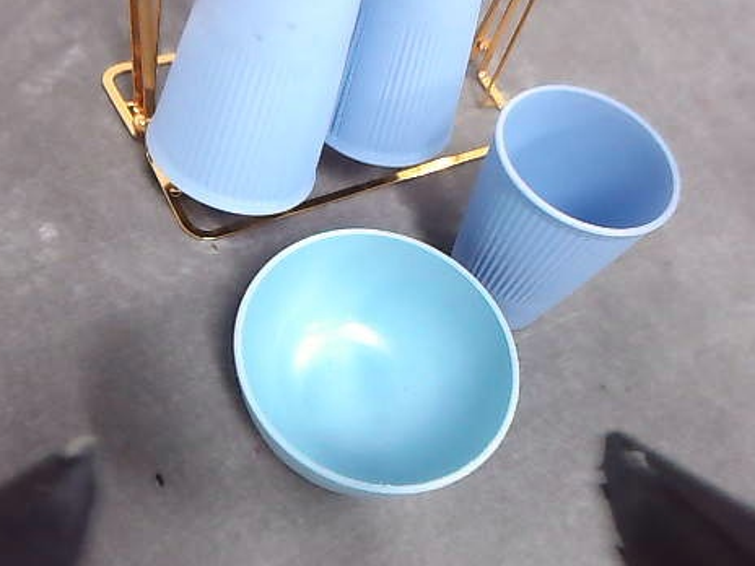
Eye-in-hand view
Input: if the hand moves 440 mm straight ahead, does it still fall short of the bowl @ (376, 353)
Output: No
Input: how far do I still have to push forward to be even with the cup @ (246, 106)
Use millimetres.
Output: 204 mm
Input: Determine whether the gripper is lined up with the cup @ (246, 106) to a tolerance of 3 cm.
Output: No
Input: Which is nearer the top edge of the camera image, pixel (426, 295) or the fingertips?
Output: Pixel (426, 295)
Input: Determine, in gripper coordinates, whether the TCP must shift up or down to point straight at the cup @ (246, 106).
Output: Up
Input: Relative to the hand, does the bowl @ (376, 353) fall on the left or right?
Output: Right
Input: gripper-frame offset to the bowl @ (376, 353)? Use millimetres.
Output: 12 mm right, 86 mm down and 215 mm forward
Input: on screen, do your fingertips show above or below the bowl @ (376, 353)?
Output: Below
